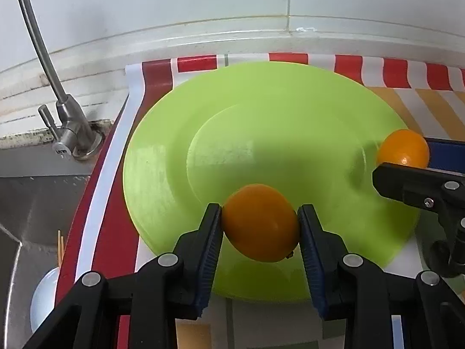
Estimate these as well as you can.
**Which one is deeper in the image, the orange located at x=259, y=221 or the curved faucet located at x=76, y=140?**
the curved faucet

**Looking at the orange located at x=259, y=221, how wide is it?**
around 3.0 cm

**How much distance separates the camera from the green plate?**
around 21.3 cm

